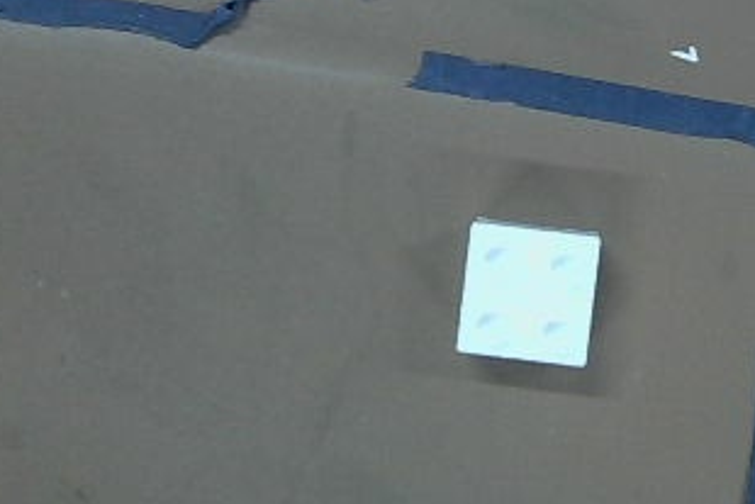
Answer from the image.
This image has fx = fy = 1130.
Query: Find the true width of the white block located at <532, 276>. Reply in plain English.
Result: I'd say 0.032m.
